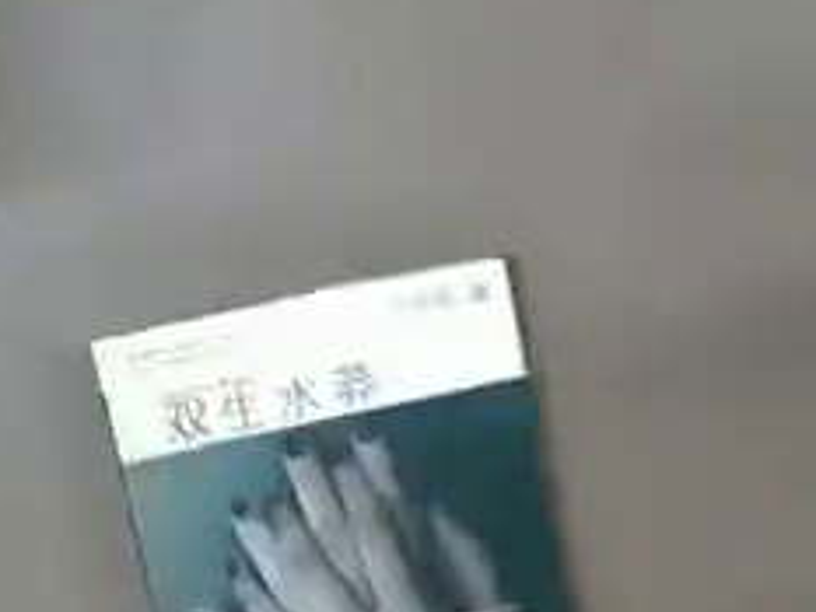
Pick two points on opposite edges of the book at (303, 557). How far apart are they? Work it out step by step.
Actual span ≈ 16.4 cm
Opposite edges: (149, 592), (553, 503)
Span in pixels = √((553 - 149)² + (592 - 503)²) = 414 px
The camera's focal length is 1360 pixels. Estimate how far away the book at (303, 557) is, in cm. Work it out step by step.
Distance = focal length · actual span / span in pixels = 1360 · 16.4 / 414 = 53.9 cm
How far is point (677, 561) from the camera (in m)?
0.574
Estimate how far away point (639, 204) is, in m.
0.554
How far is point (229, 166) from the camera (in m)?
0.550
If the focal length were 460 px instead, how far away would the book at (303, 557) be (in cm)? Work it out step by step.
Distance = focal length · actual span / span in pixels = 460 · 16.4 / 414 = 18.2 cm
